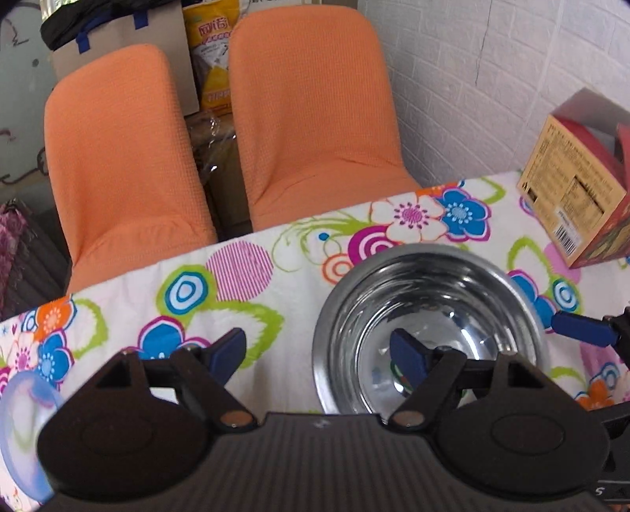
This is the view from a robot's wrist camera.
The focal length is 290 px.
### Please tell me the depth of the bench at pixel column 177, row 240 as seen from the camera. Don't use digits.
twenty-one inches

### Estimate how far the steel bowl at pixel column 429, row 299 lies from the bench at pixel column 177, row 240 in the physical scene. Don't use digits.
twenty-one inches

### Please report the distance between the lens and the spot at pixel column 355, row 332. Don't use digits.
six inches

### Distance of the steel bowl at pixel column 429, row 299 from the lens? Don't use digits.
seven inches

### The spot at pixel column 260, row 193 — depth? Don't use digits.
twenty-four inches

